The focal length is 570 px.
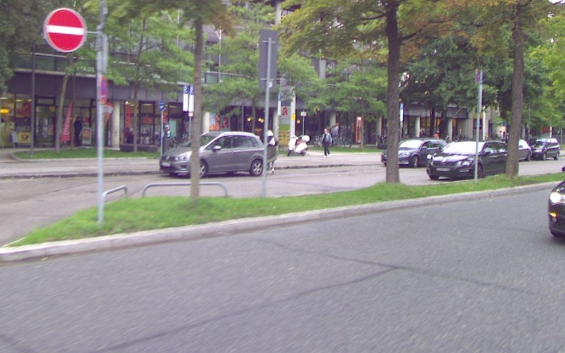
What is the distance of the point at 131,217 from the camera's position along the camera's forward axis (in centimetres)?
854

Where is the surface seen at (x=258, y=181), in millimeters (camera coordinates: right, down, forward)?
(-822, 162, 18957)

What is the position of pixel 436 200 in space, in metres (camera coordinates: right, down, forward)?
(3.57, 0.52, 14.16)

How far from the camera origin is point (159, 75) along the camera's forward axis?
86.7 feet

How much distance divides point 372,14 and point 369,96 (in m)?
24.7

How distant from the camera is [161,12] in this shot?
918 cm

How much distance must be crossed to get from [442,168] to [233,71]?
13.5m

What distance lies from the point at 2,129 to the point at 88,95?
542 cm

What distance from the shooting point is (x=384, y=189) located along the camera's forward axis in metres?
14.2

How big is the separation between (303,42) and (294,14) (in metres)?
1.41

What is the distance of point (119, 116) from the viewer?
116 feet

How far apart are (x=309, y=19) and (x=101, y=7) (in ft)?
19.9

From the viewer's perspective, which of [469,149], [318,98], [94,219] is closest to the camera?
[94,219]

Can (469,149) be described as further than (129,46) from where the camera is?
No

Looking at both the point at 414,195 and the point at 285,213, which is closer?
the point at 285,213

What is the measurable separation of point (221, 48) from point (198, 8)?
23863 mm

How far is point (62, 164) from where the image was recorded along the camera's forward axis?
20.4 m

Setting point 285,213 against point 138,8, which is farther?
point 285,213

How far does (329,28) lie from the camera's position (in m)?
14.0

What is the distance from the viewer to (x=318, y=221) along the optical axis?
426 inches

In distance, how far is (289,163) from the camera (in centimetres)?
2651

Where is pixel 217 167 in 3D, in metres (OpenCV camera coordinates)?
(-2.31, -0.30, 19.81)

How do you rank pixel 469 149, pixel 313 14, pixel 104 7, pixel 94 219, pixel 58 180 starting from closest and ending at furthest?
pixel 94 219 → pixel 104 7 → pixel 313 14 → pixel 58 180 → pixel 469 149
